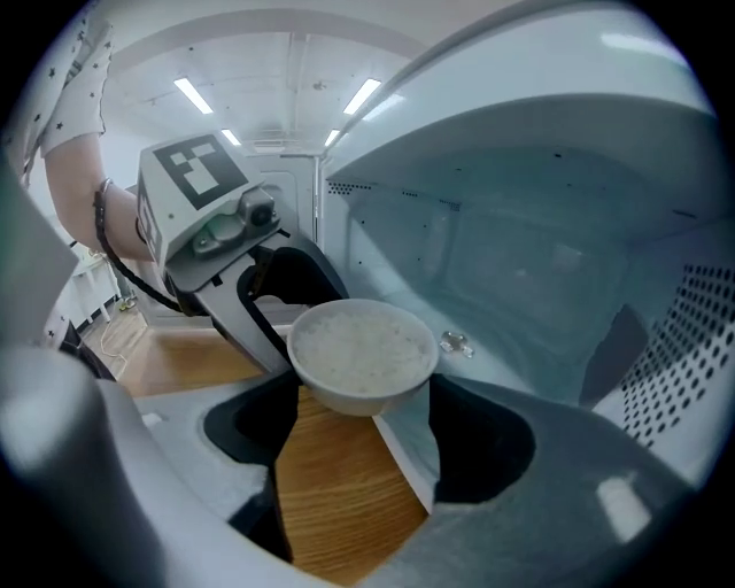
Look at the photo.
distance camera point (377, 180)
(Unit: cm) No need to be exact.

Approx. 19 cm.

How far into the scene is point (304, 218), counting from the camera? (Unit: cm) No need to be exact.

Approx. 21 cm.

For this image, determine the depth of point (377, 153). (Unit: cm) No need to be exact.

Approx. 9 cm.

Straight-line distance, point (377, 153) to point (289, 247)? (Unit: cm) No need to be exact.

Approx. 11 cm.

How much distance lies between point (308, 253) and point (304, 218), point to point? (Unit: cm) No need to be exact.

Approx. 8 cm.

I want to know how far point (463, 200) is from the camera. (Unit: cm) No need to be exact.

Approx. 29 cm.

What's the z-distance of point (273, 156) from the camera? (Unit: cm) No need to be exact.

Approx. 16 cm.

